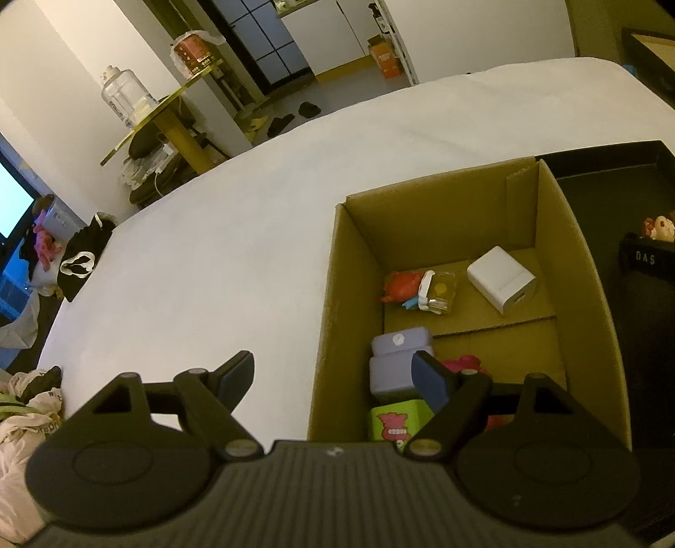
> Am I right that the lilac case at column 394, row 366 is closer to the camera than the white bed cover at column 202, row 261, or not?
Yep.
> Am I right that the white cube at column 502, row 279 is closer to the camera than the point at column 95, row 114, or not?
Yep.
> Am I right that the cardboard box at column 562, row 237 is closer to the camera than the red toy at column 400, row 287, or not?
Yep.
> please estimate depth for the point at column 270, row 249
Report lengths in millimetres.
398 millimetres.
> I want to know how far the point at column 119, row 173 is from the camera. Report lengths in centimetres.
The point at column 119, row 173 sits about 132.4 centimetres away.
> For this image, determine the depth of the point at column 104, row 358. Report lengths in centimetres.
I'd estimate 46.8 centimetres.
